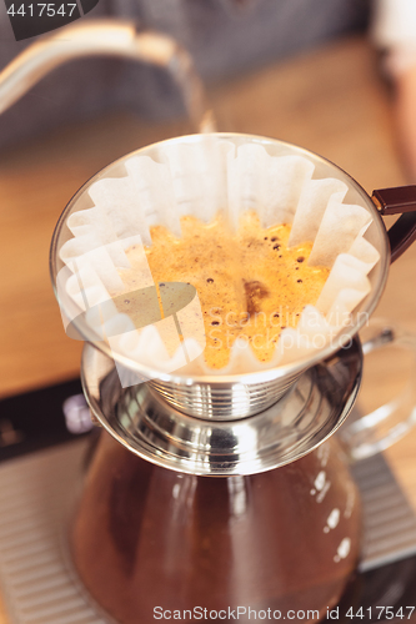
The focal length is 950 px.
Measured across, the white paper coffee filter at 204,199 comes to 10.2 cm.
